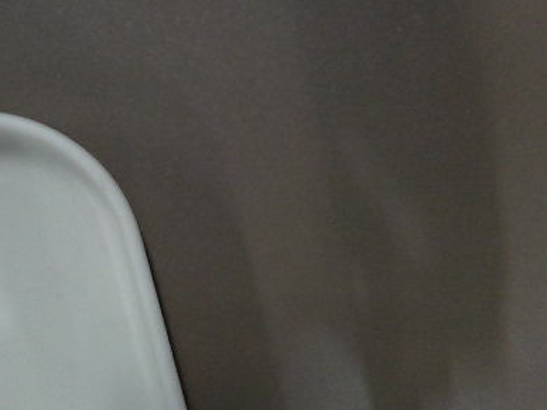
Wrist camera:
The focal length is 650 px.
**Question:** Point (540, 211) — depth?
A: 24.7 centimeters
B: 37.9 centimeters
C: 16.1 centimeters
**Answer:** C: 16.1 centimeters

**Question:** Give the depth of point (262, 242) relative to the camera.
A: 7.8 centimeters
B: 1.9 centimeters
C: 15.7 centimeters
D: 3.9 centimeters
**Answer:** C: 15.7 centimeters

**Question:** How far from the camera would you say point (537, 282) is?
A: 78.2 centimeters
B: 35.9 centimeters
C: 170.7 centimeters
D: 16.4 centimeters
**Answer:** D: 16.4 centimeters

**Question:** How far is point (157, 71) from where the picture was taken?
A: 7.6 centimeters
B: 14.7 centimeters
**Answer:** B: 14.7 centimeters

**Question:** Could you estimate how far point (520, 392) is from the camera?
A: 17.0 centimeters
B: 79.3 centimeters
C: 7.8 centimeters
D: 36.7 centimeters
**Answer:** A: 17.0 centimeters

